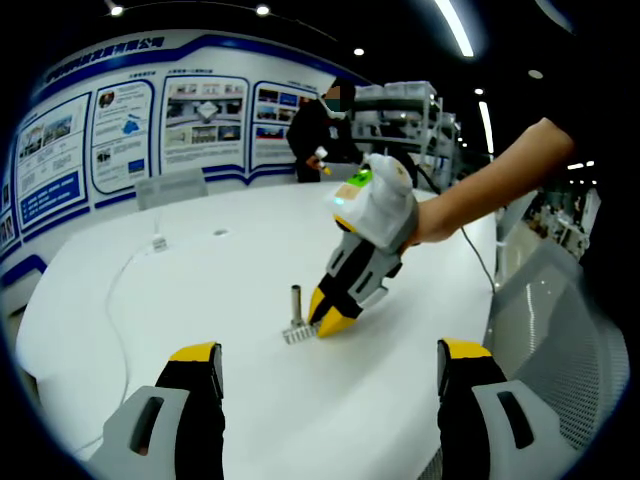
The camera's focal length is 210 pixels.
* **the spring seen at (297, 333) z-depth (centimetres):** 23.6
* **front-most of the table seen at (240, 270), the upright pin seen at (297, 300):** upright pin
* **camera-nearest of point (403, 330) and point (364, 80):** point (403, 330)
